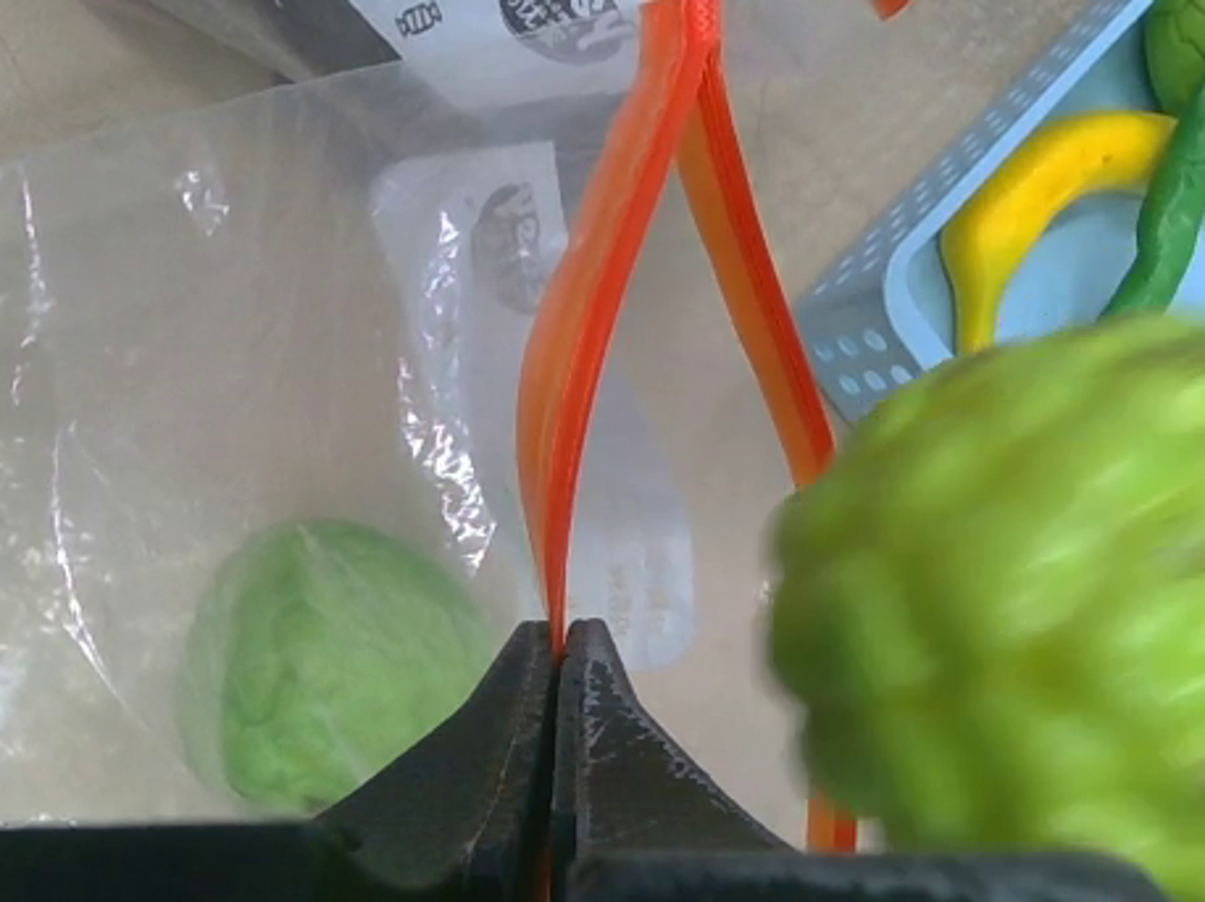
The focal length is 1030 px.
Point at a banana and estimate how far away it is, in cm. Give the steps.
Pixel: (1053, 201)
Endpoints: (955, 296), (1134, 111)
Size in pixels = √((1134 − 955)² + (296 − 111)²) = 257 px
True size ≈ 10.1 cm
Distance from the camera = focal length × true size ÷ size in pixels = 1030 × 10.1 ÷ 257 = 40.5 cm
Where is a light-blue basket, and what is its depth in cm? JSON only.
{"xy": [869, 332], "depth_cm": 30.1}
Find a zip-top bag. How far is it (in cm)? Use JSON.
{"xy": [80, 411], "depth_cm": 28.9}
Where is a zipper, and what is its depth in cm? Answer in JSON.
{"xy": [611, 280], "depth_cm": 13.6}
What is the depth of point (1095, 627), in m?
0.092
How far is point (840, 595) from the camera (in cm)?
10.9
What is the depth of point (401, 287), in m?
0.313
